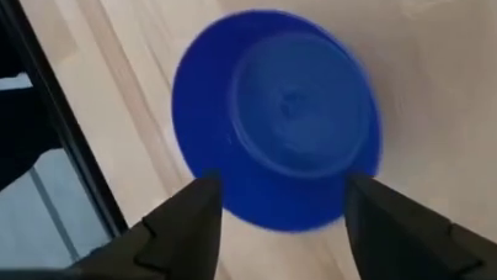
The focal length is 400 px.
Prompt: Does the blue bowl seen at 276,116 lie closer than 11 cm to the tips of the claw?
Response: No

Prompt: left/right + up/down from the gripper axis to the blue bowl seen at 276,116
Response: 0.6 cm to the right / 2.7 cm down

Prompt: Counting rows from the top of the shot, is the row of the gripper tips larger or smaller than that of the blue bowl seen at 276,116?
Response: Larger

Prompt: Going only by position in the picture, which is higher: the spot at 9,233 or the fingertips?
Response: The fingertips

